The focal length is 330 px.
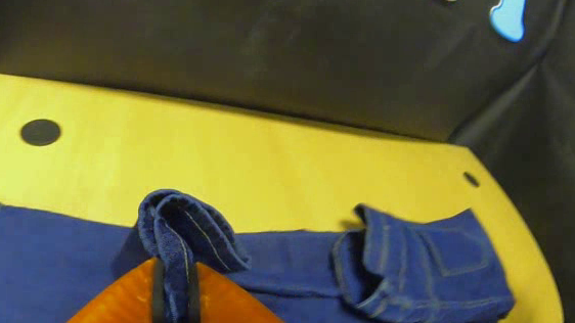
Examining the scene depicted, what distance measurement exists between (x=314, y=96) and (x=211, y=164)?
0.25 metres

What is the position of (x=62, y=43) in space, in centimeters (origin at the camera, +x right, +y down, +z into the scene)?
(-30.5, -19.0, 34.9)

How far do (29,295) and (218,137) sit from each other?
34.5 cm

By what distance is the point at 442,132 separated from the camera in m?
0.79

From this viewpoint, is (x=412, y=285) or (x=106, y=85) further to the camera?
(x=106, y=85)

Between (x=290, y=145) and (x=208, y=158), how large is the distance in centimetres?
15.0

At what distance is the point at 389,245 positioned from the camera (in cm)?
33.9

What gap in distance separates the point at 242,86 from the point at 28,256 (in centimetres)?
41.4

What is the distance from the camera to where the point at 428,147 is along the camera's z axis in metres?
0.75

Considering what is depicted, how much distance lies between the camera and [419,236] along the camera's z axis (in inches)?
15.45

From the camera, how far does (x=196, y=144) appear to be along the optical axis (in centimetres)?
43.2

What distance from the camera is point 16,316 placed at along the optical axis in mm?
158

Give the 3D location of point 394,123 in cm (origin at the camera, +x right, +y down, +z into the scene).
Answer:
(23.9, -8.7, 69.0)

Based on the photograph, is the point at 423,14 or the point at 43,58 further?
the point at 423,14

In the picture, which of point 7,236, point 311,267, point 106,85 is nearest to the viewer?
point 7,236

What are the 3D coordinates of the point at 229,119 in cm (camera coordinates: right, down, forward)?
(-9.1, -7.7, 51.1)

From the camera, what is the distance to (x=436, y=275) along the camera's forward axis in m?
0.35

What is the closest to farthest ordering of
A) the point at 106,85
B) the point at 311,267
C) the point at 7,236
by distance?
the point at 7,236 < the point at 311,267 < the point at 106,85

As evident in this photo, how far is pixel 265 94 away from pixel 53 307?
1.507 ft

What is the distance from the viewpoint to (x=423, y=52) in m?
0.56

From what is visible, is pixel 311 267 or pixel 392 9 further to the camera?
pixel 392 9

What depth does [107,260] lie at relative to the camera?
0.24 m

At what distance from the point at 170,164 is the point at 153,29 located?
213 millimetres
